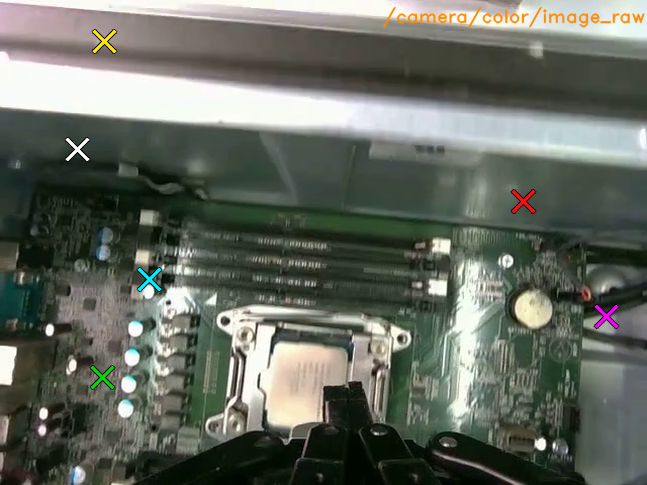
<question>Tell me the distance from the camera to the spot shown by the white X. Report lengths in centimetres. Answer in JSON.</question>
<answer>{"result_cm": 14.9}</answer>
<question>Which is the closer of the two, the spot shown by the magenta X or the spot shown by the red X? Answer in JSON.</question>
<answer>{"result": "spot shown by the red X"}</answer>
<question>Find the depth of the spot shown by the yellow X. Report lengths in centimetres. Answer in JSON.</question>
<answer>{"result_cm": 6.8}</answer>
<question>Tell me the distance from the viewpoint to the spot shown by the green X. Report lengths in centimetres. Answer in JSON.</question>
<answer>{"result_cm": 21.2}</answer>
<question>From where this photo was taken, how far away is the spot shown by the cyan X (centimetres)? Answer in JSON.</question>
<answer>{"result_cm": 20.1}</answer>
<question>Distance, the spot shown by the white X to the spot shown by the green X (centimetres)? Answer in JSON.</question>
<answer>{"result_cm": 12.6}</answer>
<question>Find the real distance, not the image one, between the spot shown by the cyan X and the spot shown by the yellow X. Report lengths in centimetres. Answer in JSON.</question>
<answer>{"result_cm": 15.1}</answer>
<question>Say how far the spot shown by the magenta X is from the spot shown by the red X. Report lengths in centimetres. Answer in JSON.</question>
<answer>{"result_cm": 12.4}</answer>
